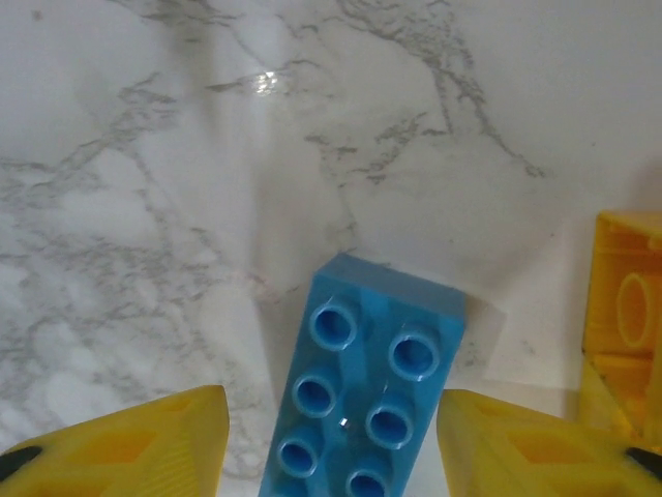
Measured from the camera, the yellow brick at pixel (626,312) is 3 inches away.
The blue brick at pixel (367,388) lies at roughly 3 inches from the camera.
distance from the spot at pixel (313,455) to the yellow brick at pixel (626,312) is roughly 3 inches
